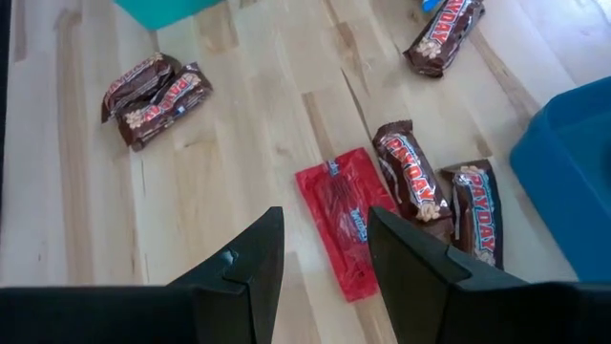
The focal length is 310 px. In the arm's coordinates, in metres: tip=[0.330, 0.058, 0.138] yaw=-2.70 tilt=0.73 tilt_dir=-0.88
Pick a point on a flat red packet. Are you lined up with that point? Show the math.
Flat red packet: at (341, 220)
Where the gripper would land if lowered vertically: (357, 254)
Gap right in the picture ≈ -0.011 m
Gap up in the picture ≈ 0.026 m
Picture right, in the arm's axes = (cos(yaw), sin(yaw)) = (cos(-2.70), sin(-2.70)) = (-0.904, -0.427)
Picture up, in the arm's axes = (-sin(yaw), cos(yaw)) = (0.427, -0.904)
Move = gap right * picture right + gap up * picture up = -0.011 * (-0.904, -0.427) + 0.026 * (0.427, -0.904) = (0.021, -0.019) m
Target = tip + move = (0.330, 0.058) + (0.021, -0.019) = (0.351, 0.039) m
Length of the move = sqrt(0.021^2 + (-0.019)^2) = 0.028 m
Lined up (within 0.02 m)? 0.028 >= 0.02, so no
